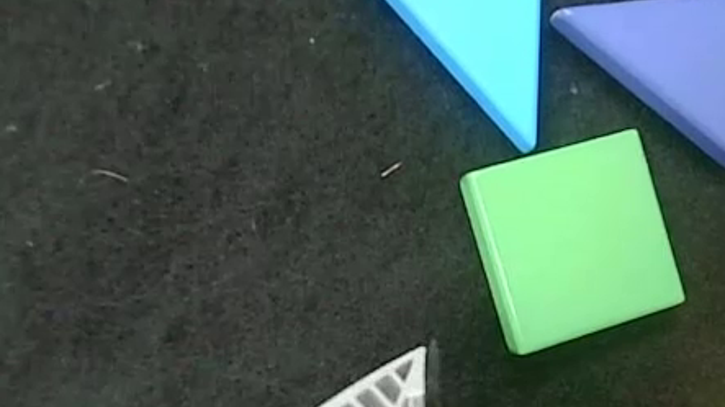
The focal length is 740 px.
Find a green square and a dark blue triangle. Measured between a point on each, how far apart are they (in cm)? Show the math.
Green square: at (573, 239), depth: about 13.9 cm
Dark blue triangle: at (712, 48), depth: about 14.4 cm
Difference across the image: about 4.6 cm
Depth difference = 14.4 - 13.9 = 0.5 cm
Total distance = sqrt(difference across the image^2 + depth difference^2) = sqrt(4.6^2 + 0.5^2) = 4.6 cm
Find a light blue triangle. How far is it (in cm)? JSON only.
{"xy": [473, 22], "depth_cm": 13.6}
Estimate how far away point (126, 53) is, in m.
0.135
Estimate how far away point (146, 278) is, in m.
0.135
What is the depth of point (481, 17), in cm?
13.6
